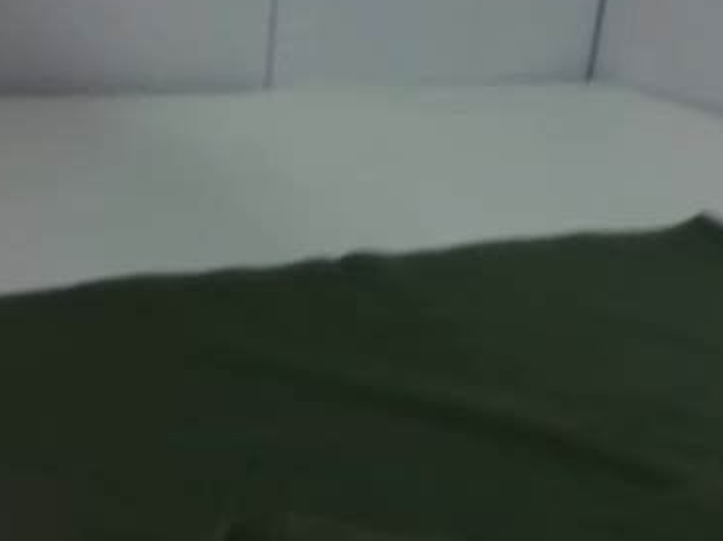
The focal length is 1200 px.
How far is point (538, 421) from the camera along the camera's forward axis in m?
0.465

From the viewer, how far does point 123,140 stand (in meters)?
0.826

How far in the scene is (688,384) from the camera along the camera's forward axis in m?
0.515

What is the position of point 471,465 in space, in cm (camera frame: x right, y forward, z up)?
(3.9, 42.7, -6.9)

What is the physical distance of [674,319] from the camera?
0.593 metres

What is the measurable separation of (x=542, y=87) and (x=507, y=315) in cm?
66.7

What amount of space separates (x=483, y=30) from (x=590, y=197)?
41.3 cm

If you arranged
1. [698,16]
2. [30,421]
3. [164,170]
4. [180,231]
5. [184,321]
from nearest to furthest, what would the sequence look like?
[30,421] < [184,321] < [180,231] < [164,170] < [698,16]

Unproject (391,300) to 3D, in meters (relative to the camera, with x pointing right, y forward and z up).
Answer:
(0.014, 0.574, -0.014)

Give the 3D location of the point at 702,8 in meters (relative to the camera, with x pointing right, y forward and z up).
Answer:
(0.317, 1.162, 0.245)

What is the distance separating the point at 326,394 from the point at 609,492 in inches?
4.52

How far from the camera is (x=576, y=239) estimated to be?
70.4cm

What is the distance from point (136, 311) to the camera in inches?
20.85

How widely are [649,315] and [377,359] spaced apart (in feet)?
0.519

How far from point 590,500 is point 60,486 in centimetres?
17.7

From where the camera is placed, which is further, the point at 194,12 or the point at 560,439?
the point at 194,12

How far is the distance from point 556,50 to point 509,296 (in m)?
0.693

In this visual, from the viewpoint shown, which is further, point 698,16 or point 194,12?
point 698,16

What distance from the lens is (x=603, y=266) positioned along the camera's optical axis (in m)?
0.660

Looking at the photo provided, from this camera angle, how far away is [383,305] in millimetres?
567

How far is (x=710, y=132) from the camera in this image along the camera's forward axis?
1069 mm

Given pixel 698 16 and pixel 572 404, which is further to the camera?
pixel 698 16

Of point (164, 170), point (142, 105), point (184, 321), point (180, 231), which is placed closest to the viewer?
point (184, 321)
